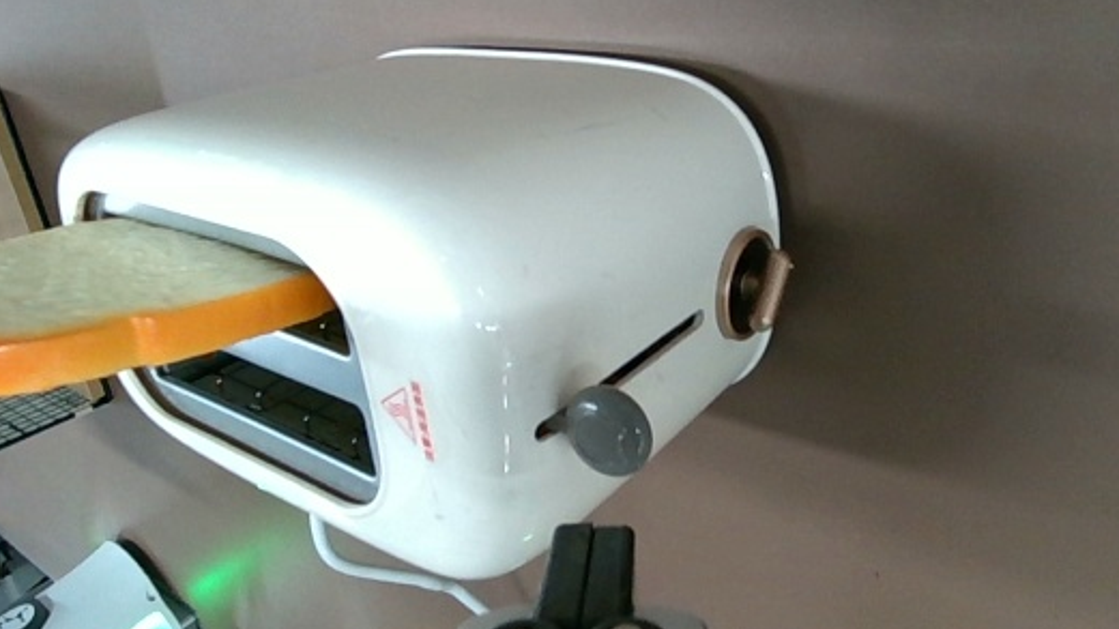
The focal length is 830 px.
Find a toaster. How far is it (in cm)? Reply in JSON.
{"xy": [495, 245], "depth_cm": 20.3}
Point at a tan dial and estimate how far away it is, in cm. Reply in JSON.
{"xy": [759, 282], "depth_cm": 28.6}
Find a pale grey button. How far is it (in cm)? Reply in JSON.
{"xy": [608, 430], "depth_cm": 20.6}
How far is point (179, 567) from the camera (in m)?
0.881
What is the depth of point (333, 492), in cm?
26.5
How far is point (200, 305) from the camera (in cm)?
21.2
